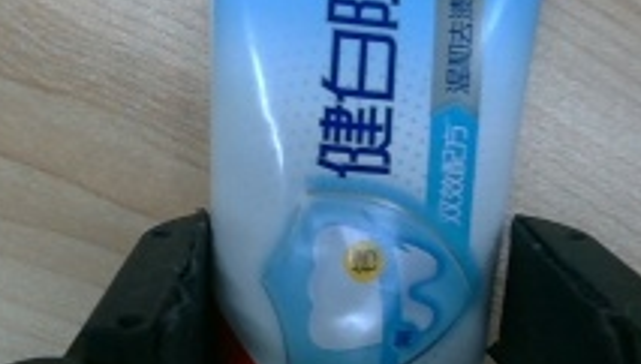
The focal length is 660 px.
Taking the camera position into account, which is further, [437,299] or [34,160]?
[34,160]

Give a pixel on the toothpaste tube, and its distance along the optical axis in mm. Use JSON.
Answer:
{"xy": [374, 118], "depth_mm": 79}

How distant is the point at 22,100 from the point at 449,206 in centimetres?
7.6

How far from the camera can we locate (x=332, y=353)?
0.077m

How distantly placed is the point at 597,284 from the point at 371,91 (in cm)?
3.4

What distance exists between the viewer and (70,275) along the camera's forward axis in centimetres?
11.4

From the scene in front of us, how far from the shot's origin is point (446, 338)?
0.079m

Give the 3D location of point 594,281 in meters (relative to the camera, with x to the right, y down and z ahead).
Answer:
(0.032, 0.012, 0.076)

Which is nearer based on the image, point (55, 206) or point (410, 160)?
point (410, 160)

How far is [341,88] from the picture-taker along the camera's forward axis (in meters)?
0.079

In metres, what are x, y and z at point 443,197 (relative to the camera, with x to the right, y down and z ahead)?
(0.015, 0.002, 0.080)

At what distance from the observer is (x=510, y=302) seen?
9.1 cm

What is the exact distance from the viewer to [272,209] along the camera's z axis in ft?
0.261

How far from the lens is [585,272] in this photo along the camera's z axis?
7.8 centimetres

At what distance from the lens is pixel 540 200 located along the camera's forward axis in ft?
0.376

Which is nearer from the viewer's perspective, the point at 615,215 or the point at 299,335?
the point at 299,335

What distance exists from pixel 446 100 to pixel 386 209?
0.049 feet
